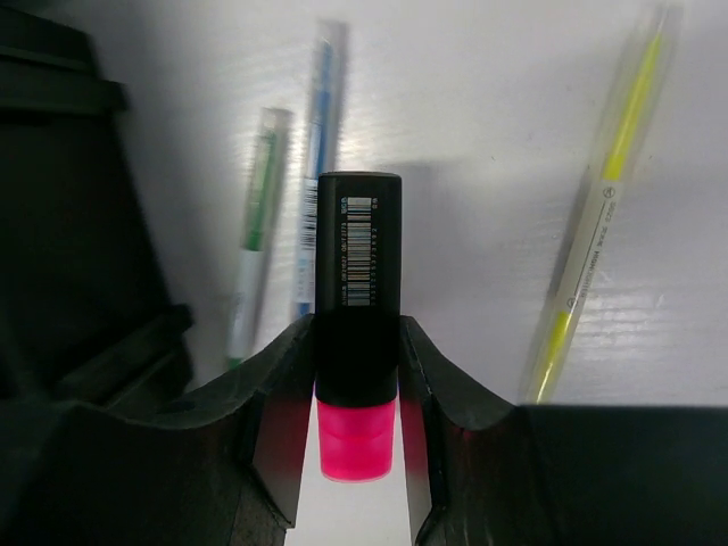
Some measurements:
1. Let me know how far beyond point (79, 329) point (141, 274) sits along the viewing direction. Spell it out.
four centimetres
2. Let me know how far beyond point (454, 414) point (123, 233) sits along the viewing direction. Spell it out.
ten centimetres
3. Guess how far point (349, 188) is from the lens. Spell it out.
fourteen centimetres
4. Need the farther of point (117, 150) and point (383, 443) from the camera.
point (117, 150)
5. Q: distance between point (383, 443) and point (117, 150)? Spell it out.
fifteen centimetres
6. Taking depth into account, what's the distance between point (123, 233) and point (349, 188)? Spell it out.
nine centimetres
